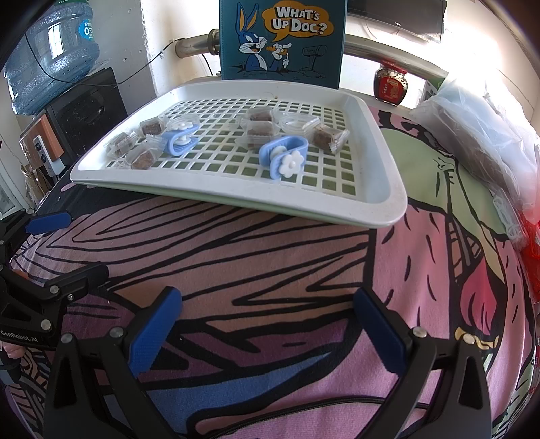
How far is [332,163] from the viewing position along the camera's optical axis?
0.547ft

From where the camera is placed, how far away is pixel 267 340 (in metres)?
0.098

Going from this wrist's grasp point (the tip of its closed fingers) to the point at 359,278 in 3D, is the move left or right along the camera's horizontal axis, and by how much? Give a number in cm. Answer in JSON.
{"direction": "right", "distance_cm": 5.7}

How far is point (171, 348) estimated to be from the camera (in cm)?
9.2

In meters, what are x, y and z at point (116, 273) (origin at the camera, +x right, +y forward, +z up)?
(-0.109, 0.118, -0.033)

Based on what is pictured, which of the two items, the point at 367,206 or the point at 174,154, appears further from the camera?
the point at 174,154

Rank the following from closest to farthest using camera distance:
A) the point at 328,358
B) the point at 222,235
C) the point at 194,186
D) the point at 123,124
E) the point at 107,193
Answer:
1. the point at 328,358
2. the point at 194,186
3. the point at 222,235
4. the point at 107,193
5. the point at 123,124

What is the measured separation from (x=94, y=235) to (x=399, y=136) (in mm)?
386

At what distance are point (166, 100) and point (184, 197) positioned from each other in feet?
0.862

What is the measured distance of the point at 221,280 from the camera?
119 millimetres

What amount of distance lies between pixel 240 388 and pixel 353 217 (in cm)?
10.7

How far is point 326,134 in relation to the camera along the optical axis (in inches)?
6.46

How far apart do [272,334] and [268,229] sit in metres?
0.069

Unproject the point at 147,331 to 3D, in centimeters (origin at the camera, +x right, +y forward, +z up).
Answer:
(-4.9, 6.7, -4.3)

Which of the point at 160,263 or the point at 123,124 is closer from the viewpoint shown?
the point at 160,263

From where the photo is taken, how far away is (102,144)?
17.6cm

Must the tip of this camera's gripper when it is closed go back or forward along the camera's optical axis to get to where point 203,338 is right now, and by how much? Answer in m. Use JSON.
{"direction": "back", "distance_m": 0.032}

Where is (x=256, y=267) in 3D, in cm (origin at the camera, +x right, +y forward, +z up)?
(-0.7, 12.4, -2.4)

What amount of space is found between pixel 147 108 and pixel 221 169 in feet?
0.667

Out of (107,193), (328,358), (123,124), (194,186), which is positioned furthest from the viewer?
(123,124)

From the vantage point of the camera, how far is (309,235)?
0.450 ft

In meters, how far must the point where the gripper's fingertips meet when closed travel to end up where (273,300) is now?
0.018

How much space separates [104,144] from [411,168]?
36.5 cm

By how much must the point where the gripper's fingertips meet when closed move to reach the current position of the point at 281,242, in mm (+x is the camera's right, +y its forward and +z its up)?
(8, 5, 27)

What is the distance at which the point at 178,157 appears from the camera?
0.577ft

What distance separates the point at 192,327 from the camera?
0.332 ft

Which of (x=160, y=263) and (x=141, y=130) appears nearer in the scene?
(x=160, y=263)
